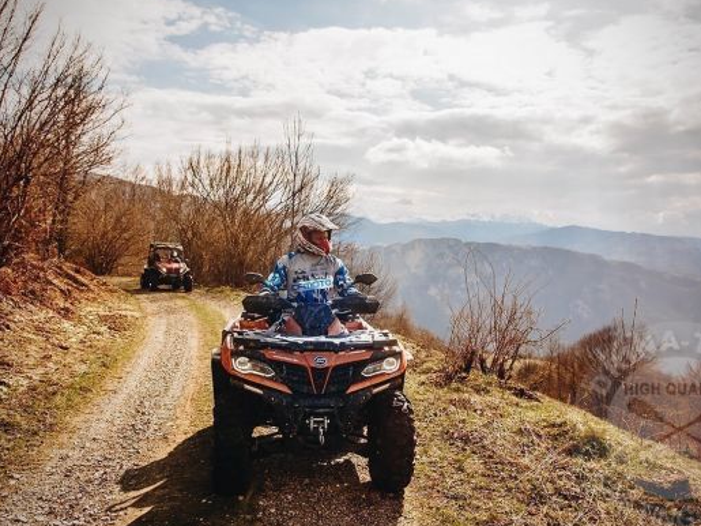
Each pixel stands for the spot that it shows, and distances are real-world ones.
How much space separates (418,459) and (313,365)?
7.97ft

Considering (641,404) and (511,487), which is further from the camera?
(641,404)

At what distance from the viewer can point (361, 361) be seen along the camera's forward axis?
13.7 ft

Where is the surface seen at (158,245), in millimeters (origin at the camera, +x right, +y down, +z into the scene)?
(-8988, -790, 21754)

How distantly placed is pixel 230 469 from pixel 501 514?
2598 mm

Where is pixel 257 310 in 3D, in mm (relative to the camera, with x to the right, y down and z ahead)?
(-957, 491, 4773)

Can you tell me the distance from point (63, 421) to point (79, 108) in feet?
31.4

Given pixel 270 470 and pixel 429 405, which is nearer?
pixel 270 470

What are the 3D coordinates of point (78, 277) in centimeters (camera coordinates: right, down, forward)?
(-974, 52, 1672)

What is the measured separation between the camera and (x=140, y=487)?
184 inches

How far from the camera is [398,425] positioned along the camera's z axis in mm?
4174

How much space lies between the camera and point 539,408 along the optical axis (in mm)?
8078

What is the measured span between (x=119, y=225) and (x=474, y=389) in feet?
77.2

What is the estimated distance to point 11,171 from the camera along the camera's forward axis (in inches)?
439

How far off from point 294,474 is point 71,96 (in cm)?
1164

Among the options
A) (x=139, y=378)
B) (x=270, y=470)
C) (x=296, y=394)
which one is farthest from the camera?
(x=139, y=378)

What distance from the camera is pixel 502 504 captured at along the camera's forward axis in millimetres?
4479

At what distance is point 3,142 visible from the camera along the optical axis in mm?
10985

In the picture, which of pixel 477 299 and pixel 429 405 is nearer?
pixel 429 405

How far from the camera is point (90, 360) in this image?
9.23 m

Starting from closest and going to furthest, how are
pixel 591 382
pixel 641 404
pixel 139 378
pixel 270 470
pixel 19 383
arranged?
pixel 270 470, pixel 19 383, pixel 139 378, pixel 641 404, pixel 591 382

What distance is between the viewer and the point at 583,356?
140ft

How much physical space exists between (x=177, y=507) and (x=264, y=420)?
1029 mm
